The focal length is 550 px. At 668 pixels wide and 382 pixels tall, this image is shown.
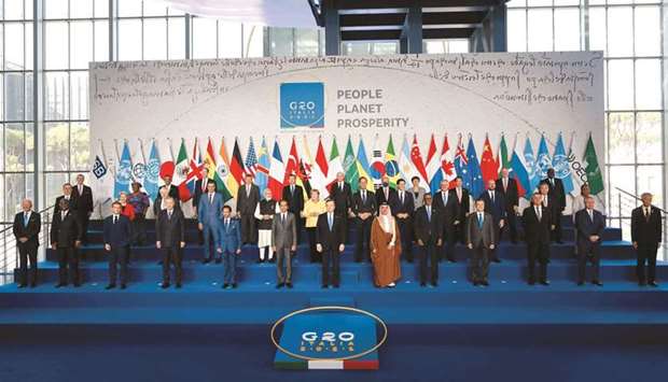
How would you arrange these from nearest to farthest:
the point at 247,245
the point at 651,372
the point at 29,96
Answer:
the point at 651,372 → the point at 247,245 → the point at 29,96

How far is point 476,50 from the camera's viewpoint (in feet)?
48.0

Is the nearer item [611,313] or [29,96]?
[611,313]

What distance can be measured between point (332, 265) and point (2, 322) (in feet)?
16.6

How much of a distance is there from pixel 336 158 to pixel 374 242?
332 cm

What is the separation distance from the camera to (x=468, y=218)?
31.1 feet

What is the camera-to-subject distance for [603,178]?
39.0ft

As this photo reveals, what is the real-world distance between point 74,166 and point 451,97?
11523mm

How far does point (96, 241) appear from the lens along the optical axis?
449 inches

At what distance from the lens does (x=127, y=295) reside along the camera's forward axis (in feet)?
29.4

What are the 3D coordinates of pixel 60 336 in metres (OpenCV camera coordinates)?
(-4.00, 2.13, 7.98)

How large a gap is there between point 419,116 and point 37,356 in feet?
28.1

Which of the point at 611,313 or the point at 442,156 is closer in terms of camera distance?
the point at 611,313

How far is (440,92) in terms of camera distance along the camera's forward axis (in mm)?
12117

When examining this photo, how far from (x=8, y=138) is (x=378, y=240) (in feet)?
43.5

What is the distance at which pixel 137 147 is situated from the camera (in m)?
12.5

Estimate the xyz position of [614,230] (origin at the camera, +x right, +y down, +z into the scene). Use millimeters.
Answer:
(5846, 830, 11359)

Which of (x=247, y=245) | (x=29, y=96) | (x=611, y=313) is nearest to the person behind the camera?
(x=611, y=313)

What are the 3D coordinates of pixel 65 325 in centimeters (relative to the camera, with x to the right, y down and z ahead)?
(-392, 196, 795)

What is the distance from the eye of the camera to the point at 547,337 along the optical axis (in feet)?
25.1

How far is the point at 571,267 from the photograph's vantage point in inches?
379

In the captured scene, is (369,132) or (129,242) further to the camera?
(369,132)

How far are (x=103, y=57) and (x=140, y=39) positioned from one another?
48.8 inches
